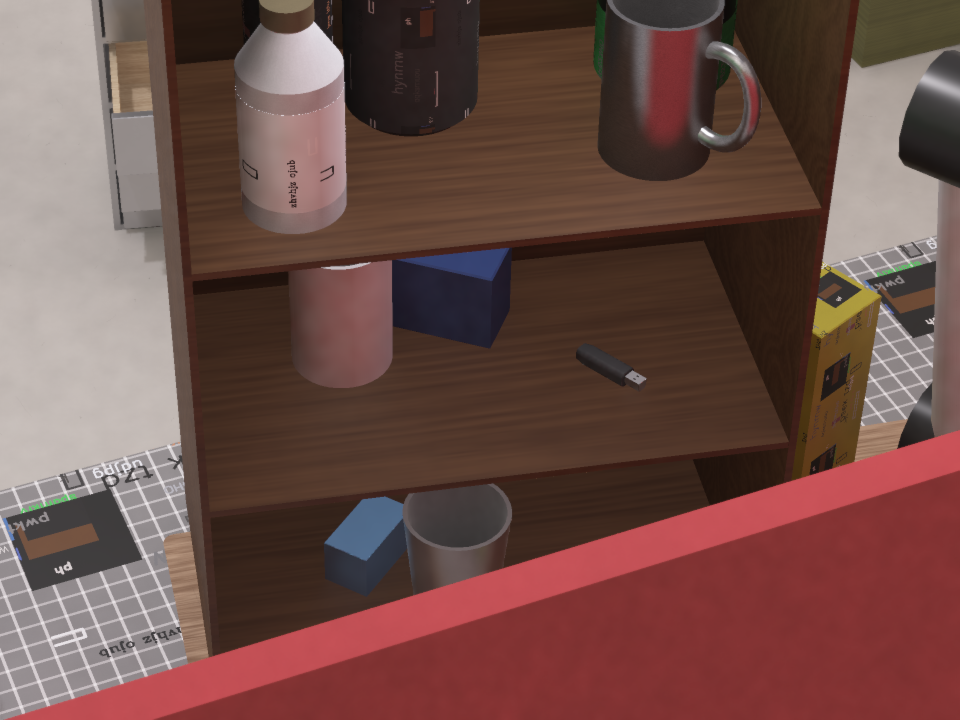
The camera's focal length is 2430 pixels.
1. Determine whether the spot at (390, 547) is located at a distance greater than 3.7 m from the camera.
no
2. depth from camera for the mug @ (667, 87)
1.40 m
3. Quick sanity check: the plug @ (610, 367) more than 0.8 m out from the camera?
yes
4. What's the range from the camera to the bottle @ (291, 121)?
1.35 m
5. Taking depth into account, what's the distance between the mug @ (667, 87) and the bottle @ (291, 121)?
0.22 m
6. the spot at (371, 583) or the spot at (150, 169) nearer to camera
the spot at (371, 583)
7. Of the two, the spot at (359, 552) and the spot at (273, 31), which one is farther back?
the spot at (359, 552)
